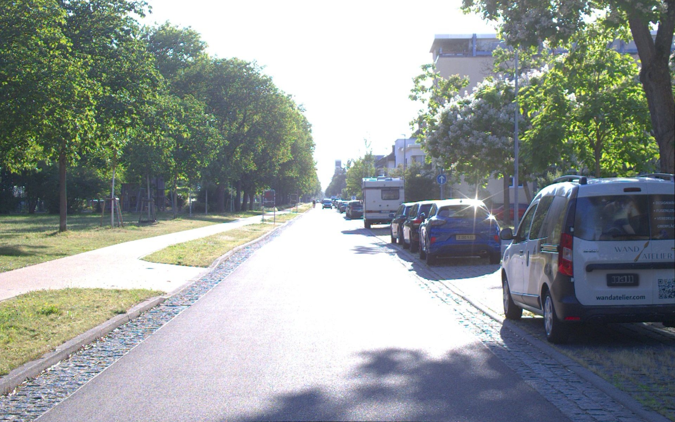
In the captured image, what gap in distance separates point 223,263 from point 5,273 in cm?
679

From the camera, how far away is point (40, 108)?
30.1m

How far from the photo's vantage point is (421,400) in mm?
9326

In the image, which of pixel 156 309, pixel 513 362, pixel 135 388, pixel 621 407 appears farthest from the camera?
pixel 156 309

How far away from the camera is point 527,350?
42.3ft

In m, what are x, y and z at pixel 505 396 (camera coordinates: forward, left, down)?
(9.61, -1.36, 1.50)

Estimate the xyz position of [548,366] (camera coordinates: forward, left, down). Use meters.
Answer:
(11.47, -2.03, 1.52)

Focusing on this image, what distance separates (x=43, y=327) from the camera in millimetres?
13898

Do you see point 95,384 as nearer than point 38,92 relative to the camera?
Yes

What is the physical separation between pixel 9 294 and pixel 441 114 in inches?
1311

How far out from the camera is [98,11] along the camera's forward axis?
126ft

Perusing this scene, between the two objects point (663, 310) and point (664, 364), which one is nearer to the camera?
point (664, 364)

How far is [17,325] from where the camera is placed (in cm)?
1386

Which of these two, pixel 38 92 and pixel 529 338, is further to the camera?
pixel 38 92

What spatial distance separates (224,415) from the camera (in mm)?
8535

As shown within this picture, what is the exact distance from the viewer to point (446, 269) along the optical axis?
89.3 feet

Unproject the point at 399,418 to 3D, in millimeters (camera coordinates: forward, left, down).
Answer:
(8480, -454, 1481)

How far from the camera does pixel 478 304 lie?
1870cm

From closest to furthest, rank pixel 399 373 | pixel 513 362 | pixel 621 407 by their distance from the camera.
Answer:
1. pixel 621 407
2. pixel 399 373
3. pixel 513 362

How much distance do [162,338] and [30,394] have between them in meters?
3.98

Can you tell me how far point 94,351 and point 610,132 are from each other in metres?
28.9

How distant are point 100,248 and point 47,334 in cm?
1992

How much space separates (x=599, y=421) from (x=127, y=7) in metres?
33.0
